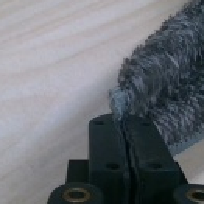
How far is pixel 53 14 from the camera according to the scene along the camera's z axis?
16.5 cm

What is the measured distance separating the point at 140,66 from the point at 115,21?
0.055m

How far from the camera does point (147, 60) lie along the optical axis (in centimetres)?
12.2

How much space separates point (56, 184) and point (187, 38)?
77mm

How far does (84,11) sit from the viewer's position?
168 mm

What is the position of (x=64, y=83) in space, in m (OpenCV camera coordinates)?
(-0.016, -0.008, 0.147)

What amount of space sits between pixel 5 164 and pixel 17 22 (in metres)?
0.070

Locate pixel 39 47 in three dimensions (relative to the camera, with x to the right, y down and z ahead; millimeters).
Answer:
(-28, -25, 154)

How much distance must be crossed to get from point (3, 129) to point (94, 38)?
6.1 centimetres

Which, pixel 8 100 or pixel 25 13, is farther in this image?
pixel 25 13

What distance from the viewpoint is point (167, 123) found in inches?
4.75

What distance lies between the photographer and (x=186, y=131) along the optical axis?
121 mm

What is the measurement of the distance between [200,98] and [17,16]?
0.093 metres

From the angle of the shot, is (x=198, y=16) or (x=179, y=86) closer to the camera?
(x=179, y=86)

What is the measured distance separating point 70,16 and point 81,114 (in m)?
0.053

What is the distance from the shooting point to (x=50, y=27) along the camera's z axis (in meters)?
0.161

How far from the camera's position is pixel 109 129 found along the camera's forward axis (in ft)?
0.332

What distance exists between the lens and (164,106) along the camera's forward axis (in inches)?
4.93

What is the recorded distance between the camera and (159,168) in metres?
0.078

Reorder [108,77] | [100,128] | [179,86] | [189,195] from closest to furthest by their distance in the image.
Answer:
1. [189,195]
2. [100,128]
3. [179,86]
4. [108,77]

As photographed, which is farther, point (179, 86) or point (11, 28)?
point (11, 28)

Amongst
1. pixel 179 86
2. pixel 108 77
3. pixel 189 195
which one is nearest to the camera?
pixel 189 195

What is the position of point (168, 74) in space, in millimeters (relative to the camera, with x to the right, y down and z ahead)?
(24, -10, 124)
